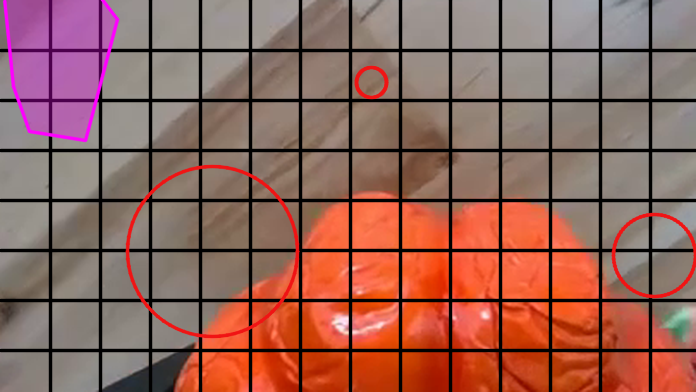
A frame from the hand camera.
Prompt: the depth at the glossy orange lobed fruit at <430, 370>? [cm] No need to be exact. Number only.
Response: 6

